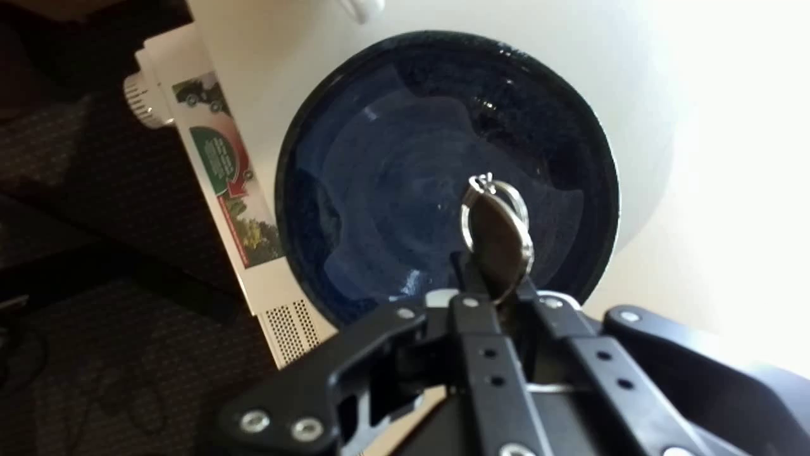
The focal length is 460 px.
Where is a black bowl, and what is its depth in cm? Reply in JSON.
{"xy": [440, 109], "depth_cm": 29.0}
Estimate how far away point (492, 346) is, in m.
0.100
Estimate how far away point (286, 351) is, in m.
0.515
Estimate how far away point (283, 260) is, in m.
0.495
